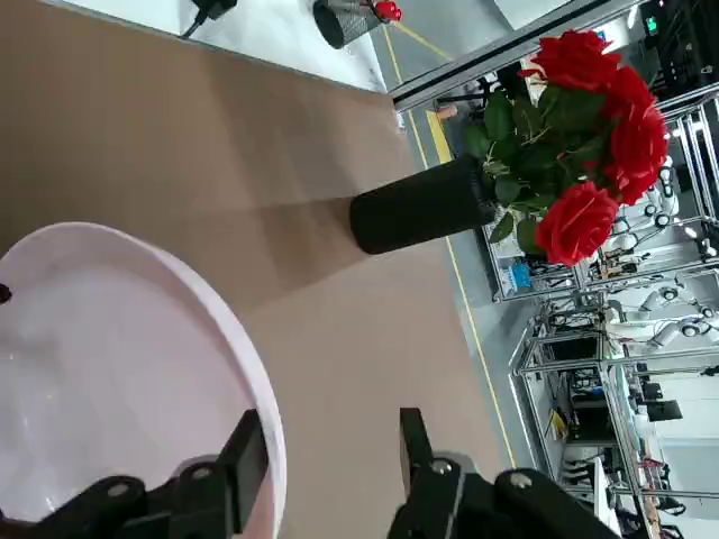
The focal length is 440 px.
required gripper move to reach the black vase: Right: 11.2 centimetres / up: 9.7 centimetres / forward: 41.7 centimetres
